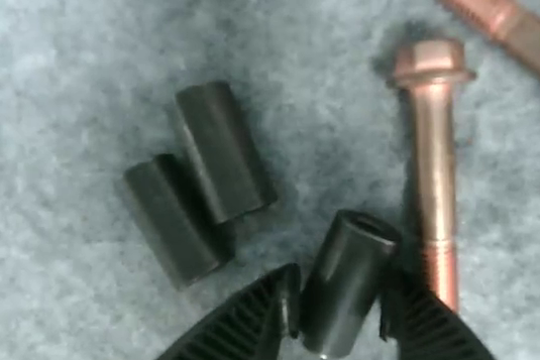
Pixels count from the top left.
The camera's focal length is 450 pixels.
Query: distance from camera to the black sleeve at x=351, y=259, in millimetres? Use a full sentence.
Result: The distance from the camera to the black sleeve at x=351, y=259 is 107 millimetres.
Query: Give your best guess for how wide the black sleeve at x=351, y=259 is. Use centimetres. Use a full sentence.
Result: From the image, the width of the black sleeve at x=351, y=259 is estimated at 1.7 centimetres.
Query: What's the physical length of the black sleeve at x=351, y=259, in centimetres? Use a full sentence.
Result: The longest visible dimension of the black sleeve at x=351, y=259 is 3.6 centimetres.
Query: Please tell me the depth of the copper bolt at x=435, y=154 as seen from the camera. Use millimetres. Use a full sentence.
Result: The copper bolt at x=435, y=154 is at a depth of 105 millimetres.
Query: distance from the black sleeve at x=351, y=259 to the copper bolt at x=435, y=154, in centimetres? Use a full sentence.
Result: A string stretched from the black sleeve at x=351, y=259 to the copper bolt at x=435, y=154 would measure 3.1 centimetres.
